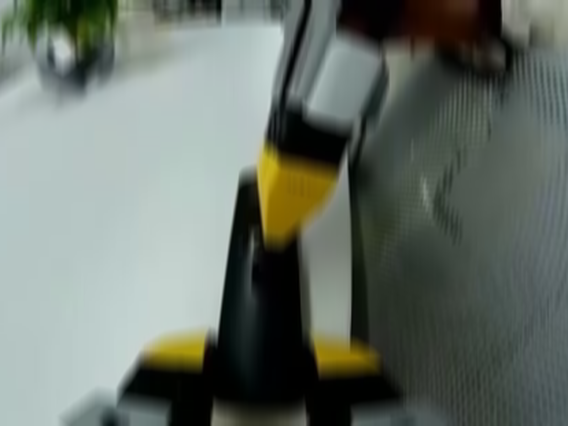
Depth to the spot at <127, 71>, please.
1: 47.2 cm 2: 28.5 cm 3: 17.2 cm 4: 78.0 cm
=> 1
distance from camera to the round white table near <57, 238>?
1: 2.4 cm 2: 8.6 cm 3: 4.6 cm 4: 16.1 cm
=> 4
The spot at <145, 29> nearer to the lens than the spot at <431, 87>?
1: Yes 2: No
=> 2
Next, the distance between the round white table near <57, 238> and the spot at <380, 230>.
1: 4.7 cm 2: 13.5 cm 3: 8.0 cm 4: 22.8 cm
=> 4
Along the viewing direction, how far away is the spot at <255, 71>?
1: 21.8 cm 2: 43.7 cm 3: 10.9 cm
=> 2
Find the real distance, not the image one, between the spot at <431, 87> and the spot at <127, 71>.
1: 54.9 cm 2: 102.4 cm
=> 1
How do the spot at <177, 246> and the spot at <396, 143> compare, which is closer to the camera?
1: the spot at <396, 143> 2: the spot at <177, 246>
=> 2
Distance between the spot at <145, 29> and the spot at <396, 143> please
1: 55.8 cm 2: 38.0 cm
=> 1
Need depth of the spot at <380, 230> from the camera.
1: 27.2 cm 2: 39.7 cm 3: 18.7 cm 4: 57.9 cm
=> 3
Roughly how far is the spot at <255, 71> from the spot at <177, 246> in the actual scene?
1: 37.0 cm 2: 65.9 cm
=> 1
